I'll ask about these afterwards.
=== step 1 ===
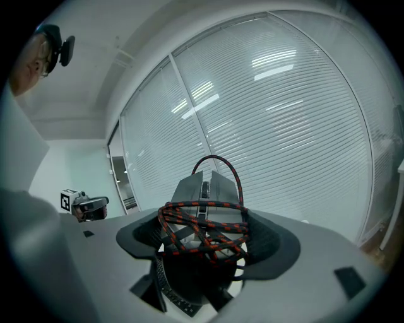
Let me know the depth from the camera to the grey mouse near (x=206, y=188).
10.7 centimetres.
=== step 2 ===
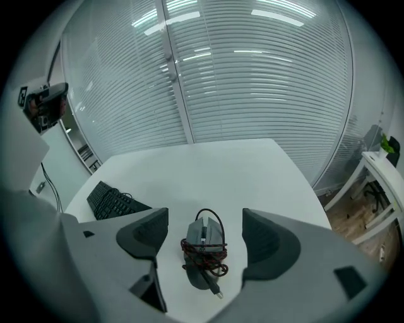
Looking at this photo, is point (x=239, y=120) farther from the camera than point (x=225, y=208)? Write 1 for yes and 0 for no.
1
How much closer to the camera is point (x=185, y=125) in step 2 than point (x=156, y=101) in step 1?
37.3 centimetres.
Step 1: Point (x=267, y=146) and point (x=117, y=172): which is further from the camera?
Point (x=117, y=172).
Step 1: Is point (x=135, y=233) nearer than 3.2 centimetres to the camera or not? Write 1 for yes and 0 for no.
0
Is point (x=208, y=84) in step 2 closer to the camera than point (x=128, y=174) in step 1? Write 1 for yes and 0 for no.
1
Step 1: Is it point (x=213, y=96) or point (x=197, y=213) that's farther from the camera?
Point (x=213, y=96).
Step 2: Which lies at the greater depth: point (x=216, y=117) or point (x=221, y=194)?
Point (x=216, y=117).
